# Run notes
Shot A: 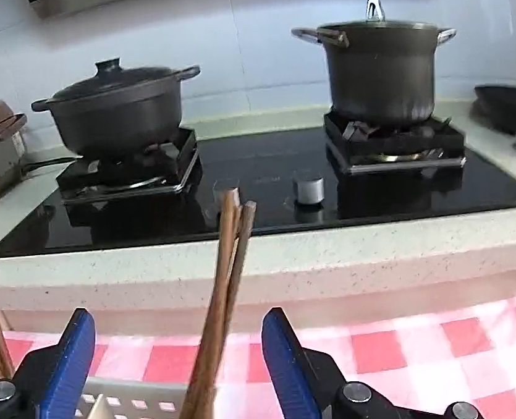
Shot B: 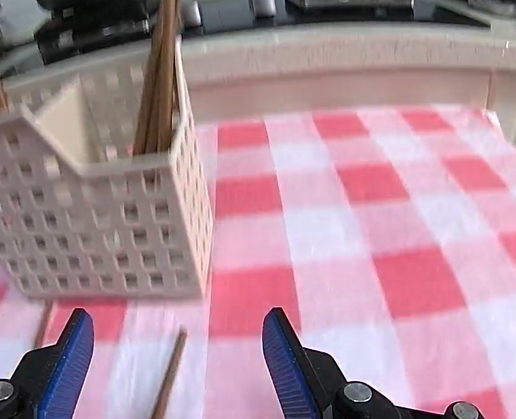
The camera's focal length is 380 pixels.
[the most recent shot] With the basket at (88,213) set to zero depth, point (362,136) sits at twenty-one centimetres.
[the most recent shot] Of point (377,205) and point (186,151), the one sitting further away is point (377,205).
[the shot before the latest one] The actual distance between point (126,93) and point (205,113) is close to thirty-nine centimetres.
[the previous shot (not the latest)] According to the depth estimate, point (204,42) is eighty-three centimetres from the camera.
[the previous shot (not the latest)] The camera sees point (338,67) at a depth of fifty-eight centimetres.
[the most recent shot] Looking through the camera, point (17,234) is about twenty centimetres away.
